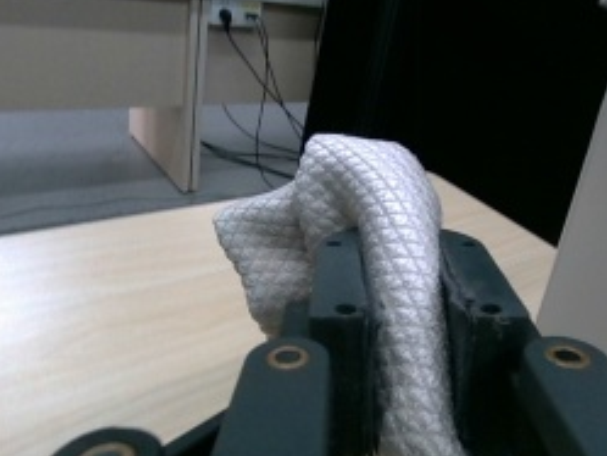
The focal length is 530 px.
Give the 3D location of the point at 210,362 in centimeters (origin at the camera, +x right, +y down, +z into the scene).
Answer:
(-6.9, 10.1, 40.5)

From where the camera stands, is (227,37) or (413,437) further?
(227,37)

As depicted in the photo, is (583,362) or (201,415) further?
(201,415)

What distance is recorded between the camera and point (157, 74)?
5.540ft

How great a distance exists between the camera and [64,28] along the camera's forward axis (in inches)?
58.81

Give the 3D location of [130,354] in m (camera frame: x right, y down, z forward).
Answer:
(-0.126, 0.094, 0.401)

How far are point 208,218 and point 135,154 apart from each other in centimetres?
170.7

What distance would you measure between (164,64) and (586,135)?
1231 millimetres

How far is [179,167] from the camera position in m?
1.96

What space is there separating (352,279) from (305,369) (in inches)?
0.93

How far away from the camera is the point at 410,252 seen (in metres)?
0.10

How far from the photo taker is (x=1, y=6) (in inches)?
55.08

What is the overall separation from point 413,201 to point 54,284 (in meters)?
0.42

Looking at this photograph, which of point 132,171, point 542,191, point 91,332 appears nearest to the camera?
point 91,332

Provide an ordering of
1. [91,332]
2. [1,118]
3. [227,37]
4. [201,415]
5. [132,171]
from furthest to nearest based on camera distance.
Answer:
[1,118] > [132,171] > [227,37] > [91,332] > [201,415]

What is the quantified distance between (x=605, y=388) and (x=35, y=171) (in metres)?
2.12

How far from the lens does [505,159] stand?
139.5 centimetres

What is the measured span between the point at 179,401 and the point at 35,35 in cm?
140.9

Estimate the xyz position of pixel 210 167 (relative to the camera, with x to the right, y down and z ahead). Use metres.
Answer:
(-0.361, -0.241, 2.154)

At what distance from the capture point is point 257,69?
1.83 meters

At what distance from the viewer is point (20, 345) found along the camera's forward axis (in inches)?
15.59

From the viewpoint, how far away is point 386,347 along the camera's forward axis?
0.09 metres

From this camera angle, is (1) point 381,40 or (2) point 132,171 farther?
(2) point 132,171
